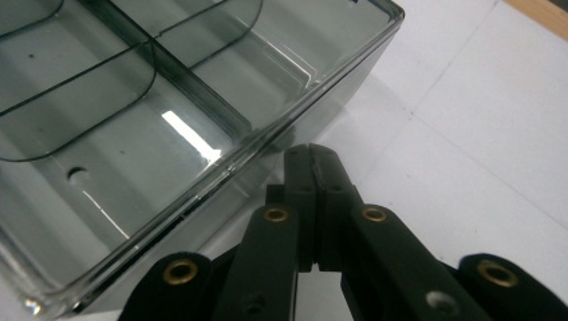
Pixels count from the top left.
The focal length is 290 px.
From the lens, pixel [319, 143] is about 4.9 inches away.
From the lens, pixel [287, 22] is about 6.2 inches away.
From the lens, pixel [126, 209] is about 3.9 inches away.
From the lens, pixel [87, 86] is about 4.6 inches away.
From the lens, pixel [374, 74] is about 6.1 inches away.
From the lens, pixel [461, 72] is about 6.7 inches away.
